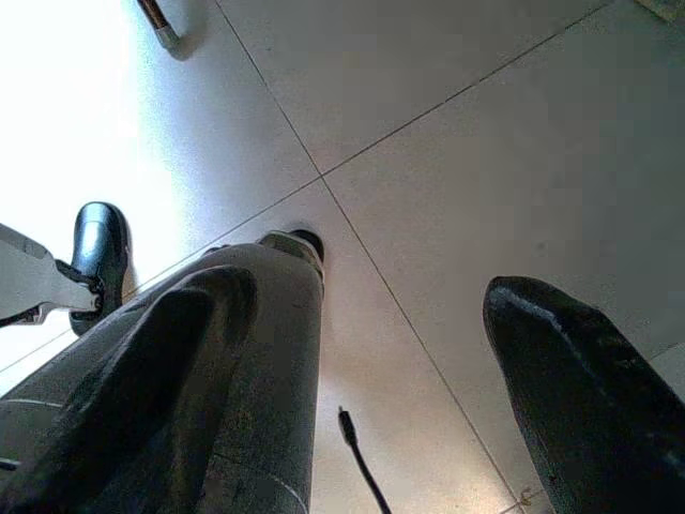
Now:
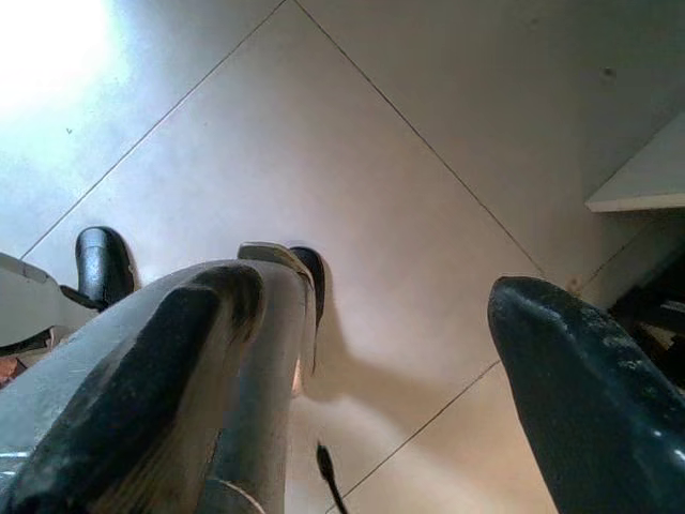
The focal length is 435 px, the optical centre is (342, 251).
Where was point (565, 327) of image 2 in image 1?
on the gripper
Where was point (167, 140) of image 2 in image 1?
hidden
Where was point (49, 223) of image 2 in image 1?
[40, 347]
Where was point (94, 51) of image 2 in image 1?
[121, 191]
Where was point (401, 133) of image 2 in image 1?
[399, 330]
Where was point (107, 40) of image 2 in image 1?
[136, 182]
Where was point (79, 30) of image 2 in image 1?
[111, 168]
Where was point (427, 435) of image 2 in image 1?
out of view
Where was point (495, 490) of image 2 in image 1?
out of view
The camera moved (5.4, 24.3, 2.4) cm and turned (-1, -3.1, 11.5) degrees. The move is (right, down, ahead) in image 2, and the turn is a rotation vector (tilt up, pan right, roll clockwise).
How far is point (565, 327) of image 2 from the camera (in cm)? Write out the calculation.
Match in image 1: it moves with the camera, so can't triangulate
Depth ≈ 6.9 cm
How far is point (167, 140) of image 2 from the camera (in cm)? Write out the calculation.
Match in image 1: hidden, so can't triangulate
Depth ≈ 59.7 cm
